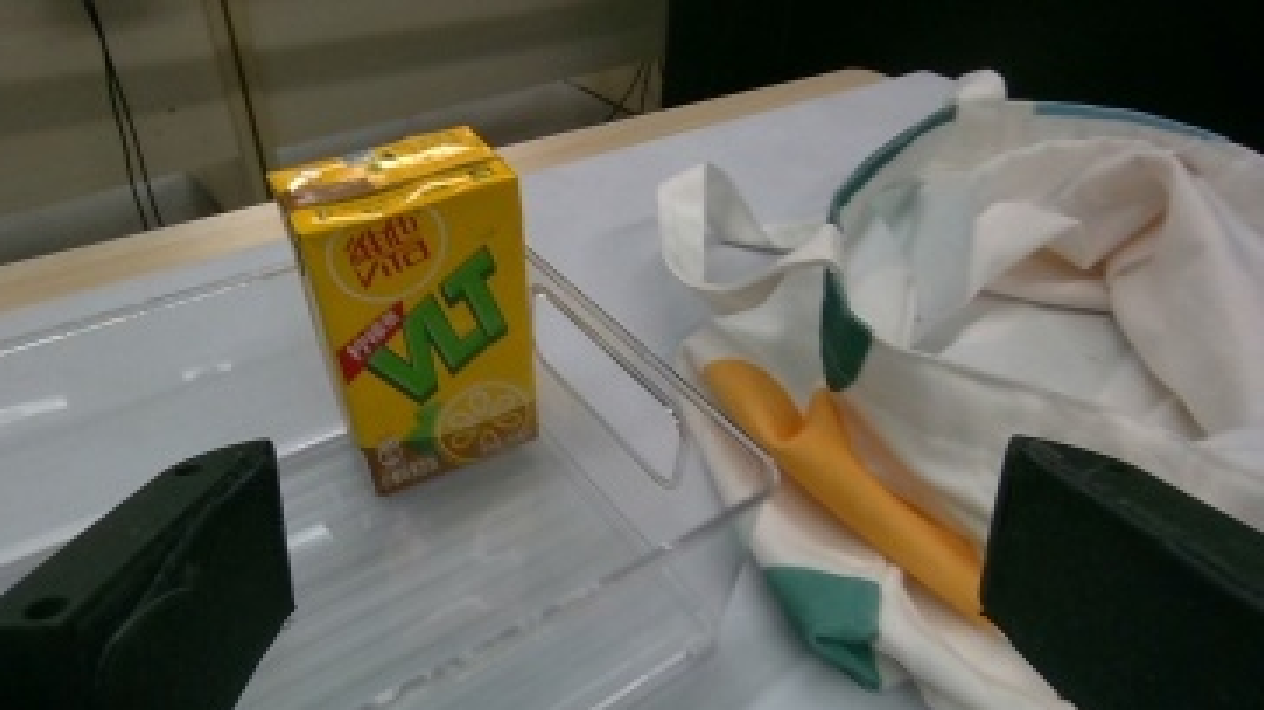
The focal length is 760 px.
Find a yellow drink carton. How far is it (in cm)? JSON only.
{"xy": [418, 316], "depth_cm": 23.0}
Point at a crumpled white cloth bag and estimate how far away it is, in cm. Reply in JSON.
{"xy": [1038, 299], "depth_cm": 38.0}
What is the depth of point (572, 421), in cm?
30.8
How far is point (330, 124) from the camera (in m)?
1.489
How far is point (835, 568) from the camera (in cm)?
23.7
